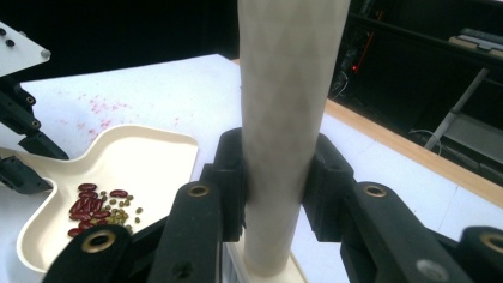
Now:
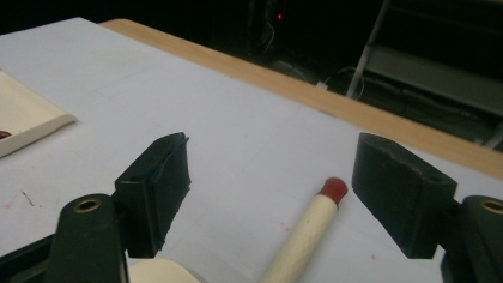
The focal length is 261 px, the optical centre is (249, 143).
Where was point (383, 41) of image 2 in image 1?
[470, 112]
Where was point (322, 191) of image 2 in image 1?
out of view
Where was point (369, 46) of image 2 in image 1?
[453, 113]
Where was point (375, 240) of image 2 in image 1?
out of view
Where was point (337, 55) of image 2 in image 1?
[412, 116]
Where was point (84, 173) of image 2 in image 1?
hidden
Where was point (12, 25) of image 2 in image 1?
[139, 46]
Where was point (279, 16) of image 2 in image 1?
[354, 67]
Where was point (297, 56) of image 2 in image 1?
[366, 109]
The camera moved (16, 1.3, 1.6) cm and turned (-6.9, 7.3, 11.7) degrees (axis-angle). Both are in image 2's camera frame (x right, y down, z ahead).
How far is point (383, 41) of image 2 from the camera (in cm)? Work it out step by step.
In image 1: (470, 112)
Lens distortion: small
Corrected for the turn = (470, 112) rotated by (6.9, -7.3, -11.7) degrees = (411, 45)
Parallax in x = 411 - 383 = 28 px
Pixels from centre = 411 - 249 = 162 px
Depth = (focal length × move right - pixels from centre × move ahead) / parallax = (261 × 16 - 162 × 1.6) / 28 = (4176 - 259.2) / 28 = 3916.8 / 28 = 139.9 cm
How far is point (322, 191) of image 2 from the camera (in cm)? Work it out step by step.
In image 1: out of view, so can't triangulate
Depth by eye ≈ 22.4 cm
